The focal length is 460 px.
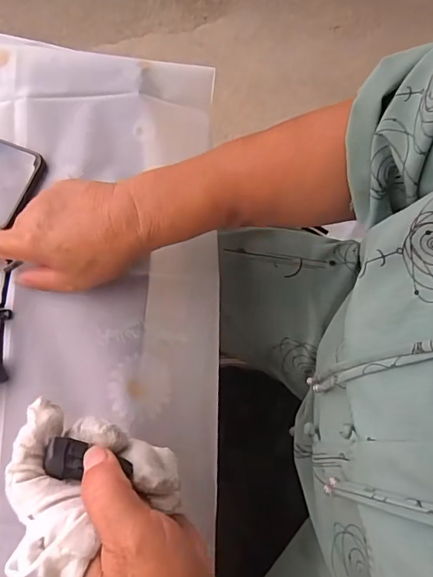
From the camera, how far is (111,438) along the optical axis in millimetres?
253

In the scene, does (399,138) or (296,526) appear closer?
(399,138)

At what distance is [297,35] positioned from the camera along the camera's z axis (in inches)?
42.82

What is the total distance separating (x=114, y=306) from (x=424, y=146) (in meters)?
0.243

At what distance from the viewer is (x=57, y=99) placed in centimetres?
40.3

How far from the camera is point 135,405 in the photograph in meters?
0.347

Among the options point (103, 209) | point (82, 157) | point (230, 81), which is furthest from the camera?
point (230, 81)

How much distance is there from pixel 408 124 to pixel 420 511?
0.715 ft

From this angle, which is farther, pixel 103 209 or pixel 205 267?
pixel 205 267

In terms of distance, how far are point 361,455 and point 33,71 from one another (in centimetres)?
41.0

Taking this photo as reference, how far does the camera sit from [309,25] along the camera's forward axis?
1099 millimetres

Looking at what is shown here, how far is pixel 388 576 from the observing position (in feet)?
0.780

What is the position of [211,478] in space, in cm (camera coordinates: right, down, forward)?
(-0.4, 14.5, 35.6)

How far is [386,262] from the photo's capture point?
27.4 centimetres

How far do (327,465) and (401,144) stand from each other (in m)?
0.236

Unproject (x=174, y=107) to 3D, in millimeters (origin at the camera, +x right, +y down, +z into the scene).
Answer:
(-39, -166, 415)

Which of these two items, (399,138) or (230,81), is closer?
(399,138)

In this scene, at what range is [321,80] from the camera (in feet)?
3.457

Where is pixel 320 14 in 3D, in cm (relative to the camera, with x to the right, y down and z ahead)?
(25.1, -66.5, 110.7)

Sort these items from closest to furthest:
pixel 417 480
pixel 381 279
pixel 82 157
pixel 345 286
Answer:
1. pixel 417 480
2. pixel 381 279
3. pixel 82 157
4. pixel 345 286

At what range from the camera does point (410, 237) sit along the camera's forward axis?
0.257 meters

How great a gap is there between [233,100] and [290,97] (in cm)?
13.3

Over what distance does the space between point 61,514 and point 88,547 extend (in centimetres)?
2.3
